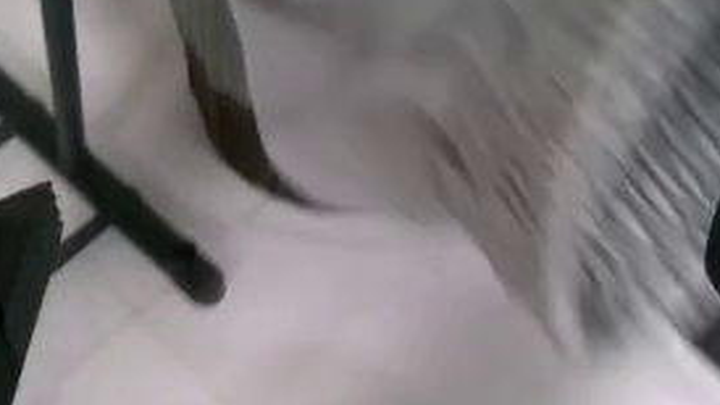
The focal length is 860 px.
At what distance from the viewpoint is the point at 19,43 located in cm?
91.4

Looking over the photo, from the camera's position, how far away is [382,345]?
885mm

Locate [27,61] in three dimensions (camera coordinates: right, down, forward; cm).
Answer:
(-36.0, -15.2, 90.5)

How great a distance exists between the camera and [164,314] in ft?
2.74

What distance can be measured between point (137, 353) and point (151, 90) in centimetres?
29.7

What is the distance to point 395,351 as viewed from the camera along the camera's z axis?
88.6 cm

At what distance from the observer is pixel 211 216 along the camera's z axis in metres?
0.89

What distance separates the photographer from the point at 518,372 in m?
0.92

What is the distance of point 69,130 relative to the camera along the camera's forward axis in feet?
2.56

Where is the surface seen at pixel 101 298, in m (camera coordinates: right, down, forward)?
(-0.256, 0.095, 0.824)

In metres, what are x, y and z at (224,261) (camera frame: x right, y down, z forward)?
(-0.141, 0.061, 0.874)

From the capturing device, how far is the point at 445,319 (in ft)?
3.01

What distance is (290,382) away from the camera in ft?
2.76
